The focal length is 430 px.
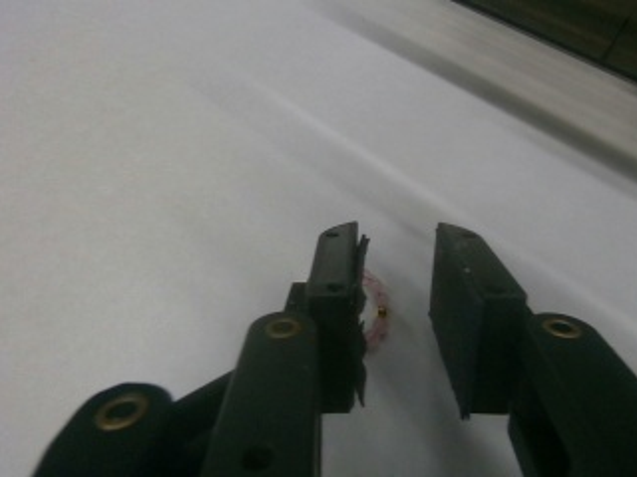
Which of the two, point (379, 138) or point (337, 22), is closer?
point (379, 138)

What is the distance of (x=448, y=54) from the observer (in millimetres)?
175

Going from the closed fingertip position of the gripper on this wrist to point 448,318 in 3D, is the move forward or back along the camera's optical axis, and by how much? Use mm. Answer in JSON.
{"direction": "back", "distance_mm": 26}

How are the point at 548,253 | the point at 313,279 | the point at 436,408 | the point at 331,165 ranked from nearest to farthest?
the point at 313,279 < the point at 436,408 < the point at 548,253 < the point at 331,165

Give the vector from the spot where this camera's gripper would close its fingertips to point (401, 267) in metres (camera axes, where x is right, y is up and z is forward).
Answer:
(0.007, -0.002, 0.015)

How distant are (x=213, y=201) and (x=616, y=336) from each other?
0.12m

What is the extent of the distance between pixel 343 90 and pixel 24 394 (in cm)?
13.8

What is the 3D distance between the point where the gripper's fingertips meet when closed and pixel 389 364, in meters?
0.03

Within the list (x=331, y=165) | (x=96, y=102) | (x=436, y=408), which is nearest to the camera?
(x=436, y=408)

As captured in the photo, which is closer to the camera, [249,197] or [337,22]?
[249,197]

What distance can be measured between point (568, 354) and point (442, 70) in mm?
139

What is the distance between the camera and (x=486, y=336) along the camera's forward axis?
0.234 feet

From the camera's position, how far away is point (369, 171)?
0.15 m

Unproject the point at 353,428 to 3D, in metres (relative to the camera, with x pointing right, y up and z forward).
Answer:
(0.009, -0.046, 0.105)

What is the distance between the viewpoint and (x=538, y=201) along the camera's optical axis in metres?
0.14

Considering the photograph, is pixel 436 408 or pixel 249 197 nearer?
pixel 436 408

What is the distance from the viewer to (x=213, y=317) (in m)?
0.12

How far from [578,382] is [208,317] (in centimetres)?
9.4

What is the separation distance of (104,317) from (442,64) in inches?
5.96

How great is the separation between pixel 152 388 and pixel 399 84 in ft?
0.47

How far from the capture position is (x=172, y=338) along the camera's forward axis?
0.394 ft

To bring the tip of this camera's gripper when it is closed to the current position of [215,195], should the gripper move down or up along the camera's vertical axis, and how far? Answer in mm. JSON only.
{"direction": "up", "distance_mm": 20}

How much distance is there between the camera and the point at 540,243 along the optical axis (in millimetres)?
128

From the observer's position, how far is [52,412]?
0.11m

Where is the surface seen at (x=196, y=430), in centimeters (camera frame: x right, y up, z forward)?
(-1.8, -2.9, 6.6)

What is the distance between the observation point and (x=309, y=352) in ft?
0.22

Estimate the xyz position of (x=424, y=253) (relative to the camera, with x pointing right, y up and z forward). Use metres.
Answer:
(0.032, -0.004, 0.128)
